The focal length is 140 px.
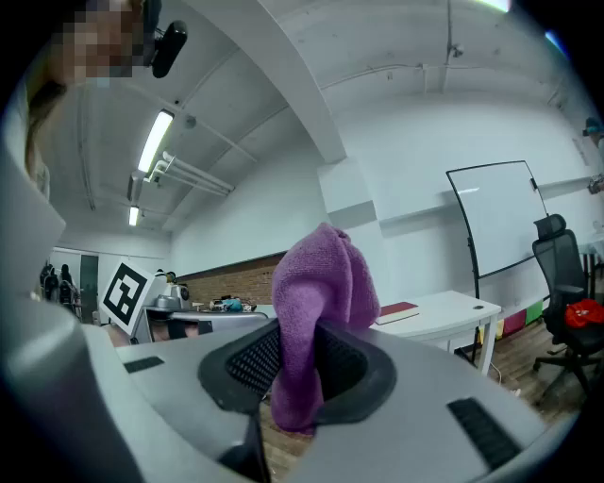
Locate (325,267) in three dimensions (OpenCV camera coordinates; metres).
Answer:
(0.015, 0.015, 0.095)

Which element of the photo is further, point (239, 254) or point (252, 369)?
point (239, 254)

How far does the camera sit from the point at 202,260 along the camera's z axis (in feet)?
8.084

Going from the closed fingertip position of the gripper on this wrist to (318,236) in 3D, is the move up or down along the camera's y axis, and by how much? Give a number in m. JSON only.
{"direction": "up", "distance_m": 0.059}

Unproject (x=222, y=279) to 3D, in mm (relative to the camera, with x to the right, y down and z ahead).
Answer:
(-1420, 618, 2301)

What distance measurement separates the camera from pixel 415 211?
1021 mm

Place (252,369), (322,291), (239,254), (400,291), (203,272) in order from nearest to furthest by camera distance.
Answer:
(252,369)
(322,291)
(400,291)
(239,254)
(203,272)

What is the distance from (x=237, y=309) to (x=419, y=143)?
2435 mm

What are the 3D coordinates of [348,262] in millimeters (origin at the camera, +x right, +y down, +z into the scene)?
(32, 12, 96)

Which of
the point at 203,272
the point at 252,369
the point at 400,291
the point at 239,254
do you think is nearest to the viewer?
the point at 252,369

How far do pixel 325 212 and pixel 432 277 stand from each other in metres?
1.210

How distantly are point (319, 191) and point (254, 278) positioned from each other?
4.739 feet

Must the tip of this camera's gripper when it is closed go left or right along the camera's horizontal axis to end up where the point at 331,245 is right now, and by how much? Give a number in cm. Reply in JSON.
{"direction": "right", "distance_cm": 2.7}

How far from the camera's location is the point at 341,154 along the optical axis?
1.168 meters

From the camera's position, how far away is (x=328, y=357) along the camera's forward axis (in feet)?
0.258

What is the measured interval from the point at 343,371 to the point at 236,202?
2.475 m

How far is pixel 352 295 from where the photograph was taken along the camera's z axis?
4.09 inches

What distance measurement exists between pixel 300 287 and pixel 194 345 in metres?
0.068

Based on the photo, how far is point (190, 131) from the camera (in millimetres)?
1381

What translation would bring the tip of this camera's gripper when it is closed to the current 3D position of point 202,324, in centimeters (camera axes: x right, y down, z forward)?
(-9.3, 2.7, 0.8)

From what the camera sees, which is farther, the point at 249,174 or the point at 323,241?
the point at 249,174

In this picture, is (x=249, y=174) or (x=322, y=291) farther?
(x=249, y=174)

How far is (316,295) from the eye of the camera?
0.094m

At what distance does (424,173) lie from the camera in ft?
3.294

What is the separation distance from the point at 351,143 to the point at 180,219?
4358 millimetres

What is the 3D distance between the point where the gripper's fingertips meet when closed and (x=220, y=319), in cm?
8.3

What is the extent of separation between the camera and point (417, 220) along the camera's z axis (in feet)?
3.679
